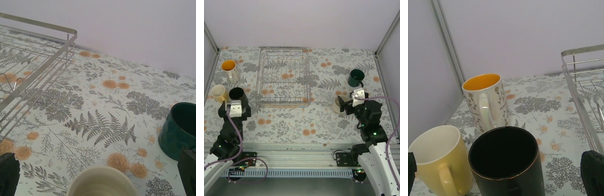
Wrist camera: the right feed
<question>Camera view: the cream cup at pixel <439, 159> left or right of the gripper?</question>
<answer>Left</answer>
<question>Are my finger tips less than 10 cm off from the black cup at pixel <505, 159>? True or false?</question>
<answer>False</answer>
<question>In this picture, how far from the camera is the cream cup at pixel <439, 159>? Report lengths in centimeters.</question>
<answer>22.7 cm</answer>
